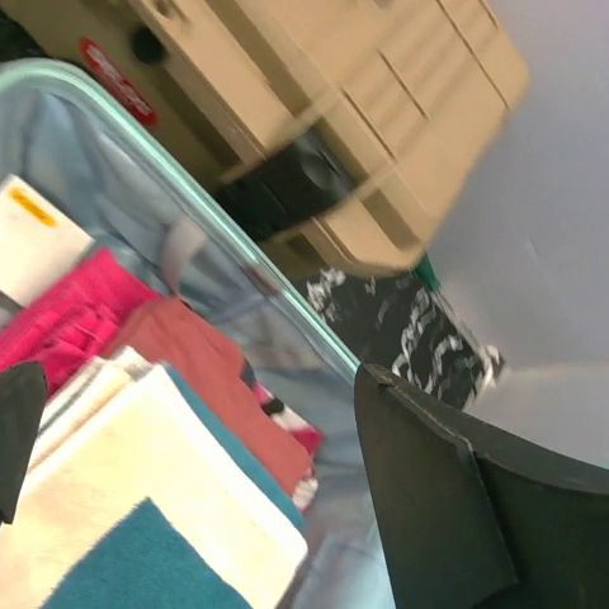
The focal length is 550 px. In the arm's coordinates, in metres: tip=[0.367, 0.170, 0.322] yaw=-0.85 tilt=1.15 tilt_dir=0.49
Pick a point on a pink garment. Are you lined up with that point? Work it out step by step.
Pink garment: at (67, 324)
Spot straight below the gripper: (65, 405)
Offset right in the image ≈ 0.008 m
Offset up in the image ≈ 0.052 m
Image right, in the arm's axes = (cos(yaw), sin(yaw)) = (cos(-0.85), sin(-0.85)) = (0.660, -0.751)
Image up, in the arm's axes = (-sin(yaw), cos(yaw)) = (0.751, 0.660)
Move = offset right × image right + offset up × image up = 0.008 × (0.660, -0.751) + 0.052 × (0.751, 0.660) = (0.044, 0.028) m
Target = tip + move = (0.367, 0.170) + (0.044, 0.028) = (0.411, 0.198) m
Length of the move = √(0.044² + 0.028²) = 0.052 m
Lined up (within 0.02 m)? 0.052 ≥ 0.02, so no
